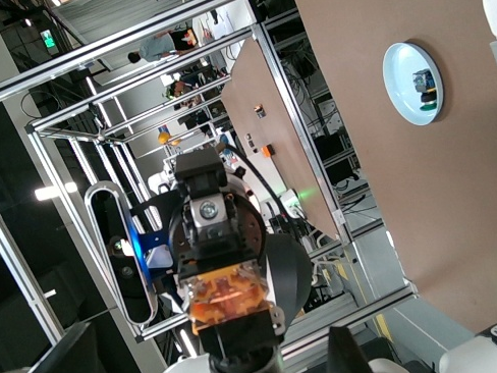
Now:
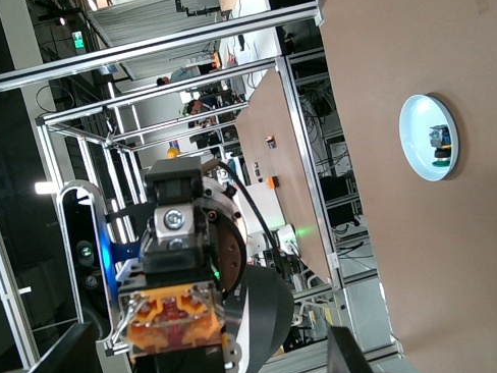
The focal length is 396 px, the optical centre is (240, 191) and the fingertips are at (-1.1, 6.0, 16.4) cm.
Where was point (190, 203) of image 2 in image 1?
[219, 193]
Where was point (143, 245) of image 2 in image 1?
[171, 233]
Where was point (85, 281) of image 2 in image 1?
[122, 272]
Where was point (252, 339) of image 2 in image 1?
[278, 302]
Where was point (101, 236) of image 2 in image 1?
[130, 230]
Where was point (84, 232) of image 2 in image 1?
[114, 229]
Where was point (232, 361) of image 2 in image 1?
[276, 322]
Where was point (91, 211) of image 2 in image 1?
[118, 208]
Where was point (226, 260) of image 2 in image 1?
[248, 236]
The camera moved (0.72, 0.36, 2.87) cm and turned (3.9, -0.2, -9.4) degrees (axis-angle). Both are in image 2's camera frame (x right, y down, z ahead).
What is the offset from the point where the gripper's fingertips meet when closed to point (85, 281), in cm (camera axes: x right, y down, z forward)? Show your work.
Same point in image 1: (122, 272)
Lens distortion: small
Without the rotation = (122, 272) rotated by (-3.9, 0.2, 9.4) degrees = (108, 280)
Disparity in x = 108 - 85 = 23 px
Pixels from centre = 108 - 240 = -132 px
Depth = (focal length · move right - pixels from centre · move ahead) / disparity = (396 · 0.72 - (-132) · 2.87) / 23 = (285.12 - (-378.84)) / 23 = 663.96 / 23 = 28.9 cm
Right of the camera ≈ -11.5 cm
Down from the camera ≈ 6.7 cm
From the fingertips = (right, down, depth) - fingertips = (-11.5, 6.7, 28.9) - (-1.1, 6.0, 16.4) = (-10.4, 0.7, 12.5) cm
Between the fingers? no
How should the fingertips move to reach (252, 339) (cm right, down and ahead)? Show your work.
Same point in image 1: (278, 302)
Lens distortion: small
Without the rotation = (278, 302) rotated by (-3.9, 0.2, 9.4) degrees = (259, 337)
Disparity in x = 259 - 252 = 7 px, too small to triangulate
Estimated depth ≈ 38.9 cm
Right of the camera ≈ 1.1 cm
Down from the camera ≈ 14.7 cm
From the fingertips = (right, down, depth) - fingertips = (1.1, 14.7, 38.9) - (-1.1, 6.0, 16.4) = (2.2, 8.7, 22.5) cm
Between the fingers? no
